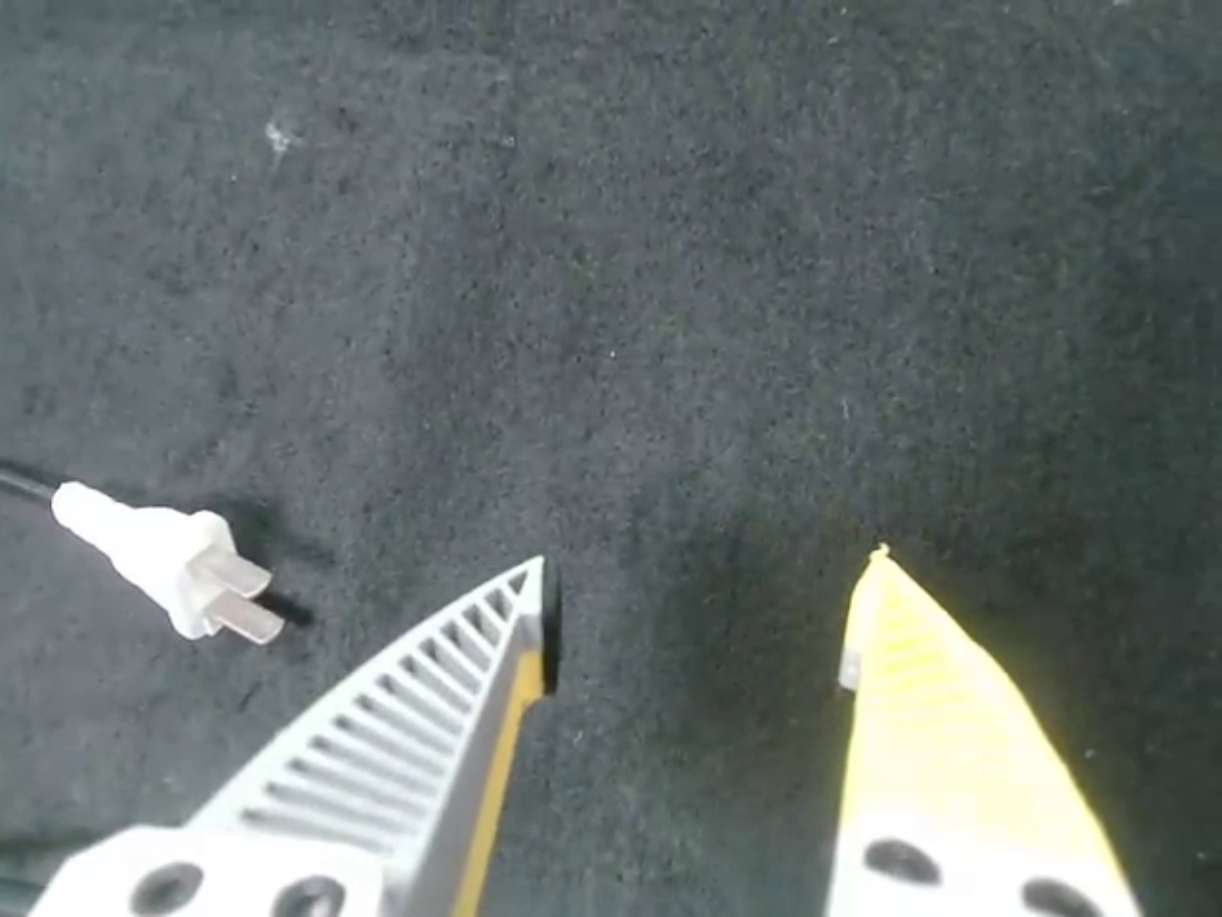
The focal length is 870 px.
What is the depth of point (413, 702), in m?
0.098
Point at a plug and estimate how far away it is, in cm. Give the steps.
Location: (163, 570)
Edges: (142, 589), (213, 512)
Apparent span = sqrt((213 - 142)^2 + (589 - 512)^2) = 105 px
Actual span: about 2.0 cm
Depth = focal length * actual span / apparent span = 870 * 2.0 / 105 = 16.6 cm
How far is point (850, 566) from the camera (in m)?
0.160
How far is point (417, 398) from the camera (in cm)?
17.1
